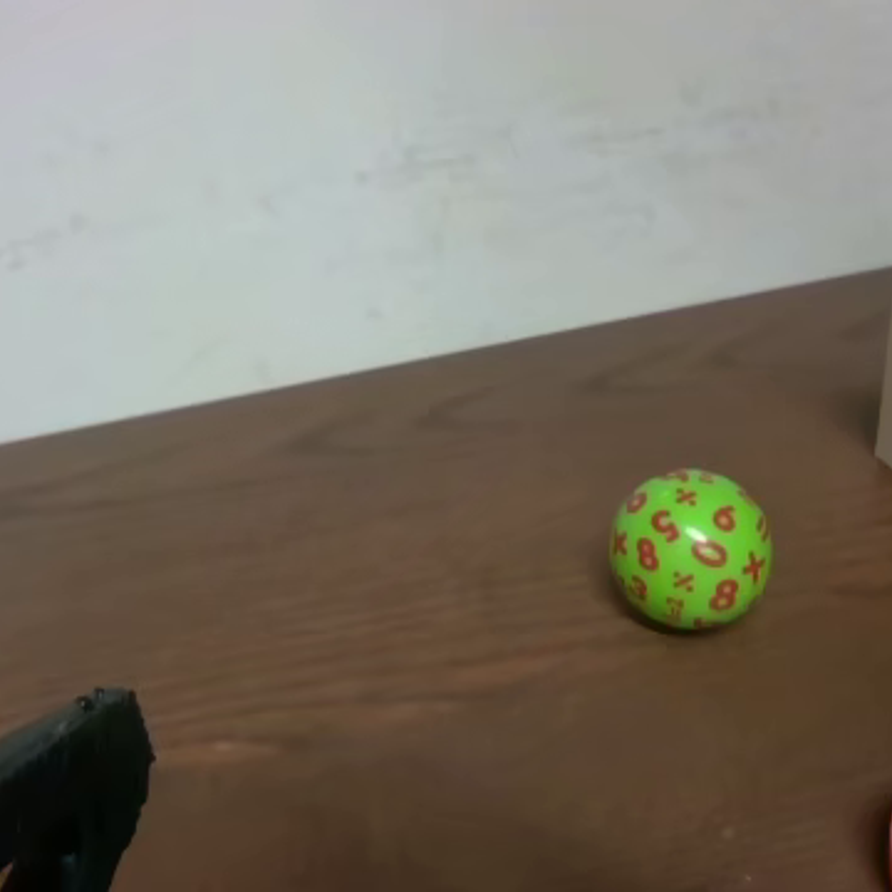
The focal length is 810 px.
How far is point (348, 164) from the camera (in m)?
0.541
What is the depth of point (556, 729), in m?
0.308
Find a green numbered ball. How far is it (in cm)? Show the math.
Location: (692, 536)
Edges: (610, 548), (771, 548)
Size in pixels = 771 - 610 = 161 px
True size ≈ 6.3 cm
Distance = focal length * true size / size in pixels = 810 * 6.3 / 161 = 31.7 cm
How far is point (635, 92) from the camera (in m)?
0.555
